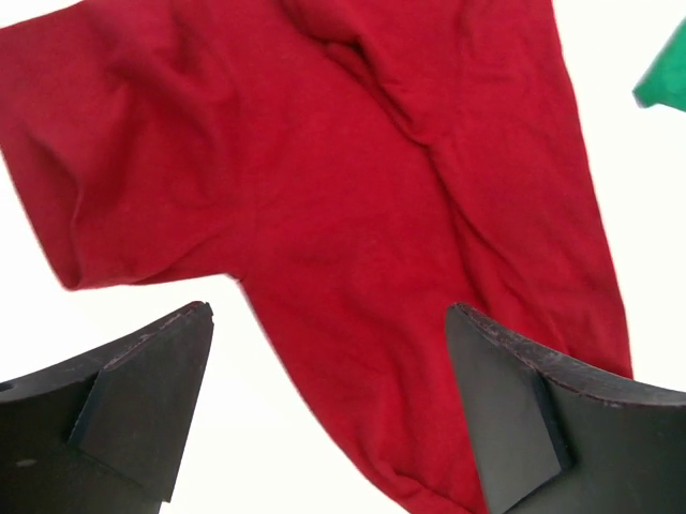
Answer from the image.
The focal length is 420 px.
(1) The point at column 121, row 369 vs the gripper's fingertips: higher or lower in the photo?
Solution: In the photo, the point at column 121, row 369 appears lower than the gripper's fingertips.
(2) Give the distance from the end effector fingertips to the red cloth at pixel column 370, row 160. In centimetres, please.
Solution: 18.9 centimetres from the fingertips.
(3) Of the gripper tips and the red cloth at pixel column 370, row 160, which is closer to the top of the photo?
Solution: The red cloth at pixel column 370, row 160 is nearer the top of the photo than the gripper tips.
